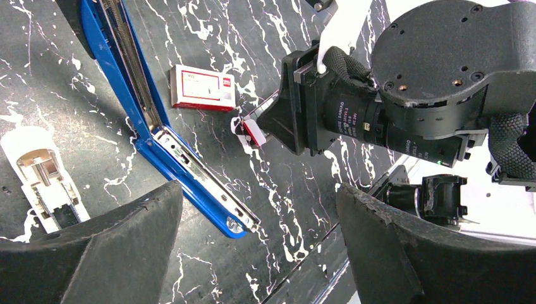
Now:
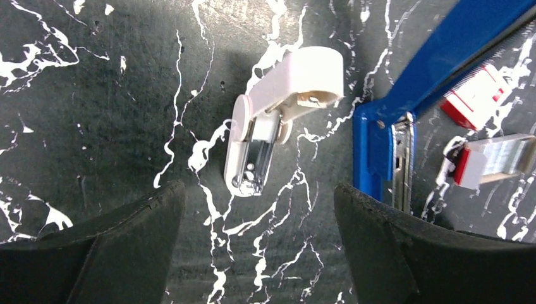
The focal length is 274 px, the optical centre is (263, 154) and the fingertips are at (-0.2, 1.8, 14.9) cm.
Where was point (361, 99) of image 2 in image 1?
[134, 136]
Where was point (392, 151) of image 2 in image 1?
[171, 155]
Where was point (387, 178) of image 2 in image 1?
[187, 173]
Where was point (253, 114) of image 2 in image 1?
[30, 193]
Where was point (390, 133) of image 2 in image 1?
[158, 145]
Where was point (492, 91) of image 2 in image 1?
[220, 82]
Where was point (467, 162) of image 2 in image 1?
[250, 128]
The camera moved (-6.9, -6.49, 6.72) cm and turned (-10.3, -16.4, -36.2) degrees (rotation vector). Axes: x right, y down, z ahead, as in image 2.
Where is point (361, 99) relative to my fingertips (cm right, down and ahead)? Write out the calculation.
Same point in image 1: (134, 136)
Lens distortion: small
Without the rotation = (134, 136) rotated by (10.3, 16.4, 36.2) degrees = (261, 43)
Shift in x = 261 - 361 = -100 px
Pixels from centre = 261 - 263 = -2 px
Depth = (focal length * move right - pixels from centre * move ahead) / shift = (274 * (-6.9) - (-2) * 6.72) / (-100) = (-1890.6 - (-13.44)) / (-100) = -1877.16 / (-100) = 18.8 cm
Right of the camera = (x - centre x) * depth / focal length = (361 - 263) * 18.8 / 274 = 6.7 cm
Down from the camera = (y - centre y) * depth / focal length = (99 - 154) * 18.8 / 274 = -3.8 cm
Offset = (right, down, depth) - fingertips = (6.7, -3.8, 18.8) - (-0.2, 1.8, 14.9) = (6.9, -5.6, 3.9) cm
Between the fingers? no
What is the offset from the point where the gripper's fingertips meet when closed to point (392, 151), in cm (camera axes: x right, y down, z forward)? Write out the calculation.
Same point in image 1: (171, 155)
Lens distortion: small
Without the rotation = (171, 155) rotated by (10.3, 16.4, 36.2) degrees = (278, 79)
Shift in x = 278 - 392 = -114 px
Pixels from centre = 278 - 263 = 15 px
Depth = (focal length * move right - pixels from centre * move ahead) / shift = (274 * (-6.9) - 15 * 6.72) / (-114) = (-1890.6 - 100.8) / (-114) = -1991.4 / (-114) = 17.5 cm
Right of the camera = (x - centre x) * depth / focal length = (392 - 263) * 17.5 / 274 = 8.2 cm
Down from the camera = (y - centre y) * depth / focal length = (151 - 154) * 17.5 / 274 = -0.2 cm
Offset = (right, down, depth) - fingertips = (8.2, -0.2, 17.5) - (-0.2, 1.8, 14.9) = (8.4, -2.0, 2.6) cm
Between the fingers? no
